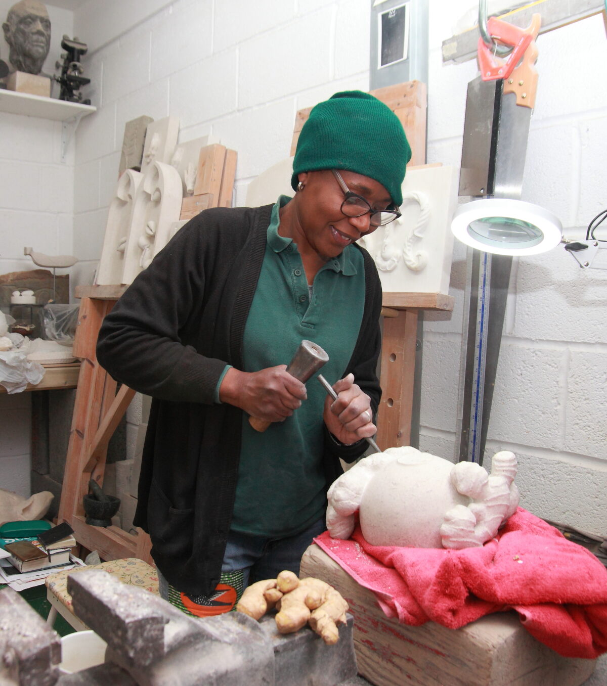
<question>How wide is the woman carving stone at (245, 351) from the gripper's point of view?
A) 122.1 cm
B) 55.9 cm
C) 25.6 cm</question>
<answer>B</answer>
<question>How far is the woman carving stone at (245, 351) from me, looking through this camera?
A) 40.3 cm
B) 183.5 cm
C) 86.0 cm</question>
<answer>B</answer>
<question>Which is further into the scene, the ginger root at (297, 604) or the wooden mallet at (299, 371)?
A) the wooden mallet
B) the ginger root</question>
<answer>A</answer>
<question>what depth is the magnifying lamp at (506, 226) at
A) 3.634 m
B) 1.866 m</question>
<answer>B</answer>
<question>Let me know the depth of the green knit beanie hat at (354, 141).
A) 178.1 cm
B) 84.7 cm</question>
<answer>A</answer>
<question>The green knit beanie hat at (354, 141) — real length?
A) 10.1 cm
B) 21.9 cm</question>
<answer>B</answer>
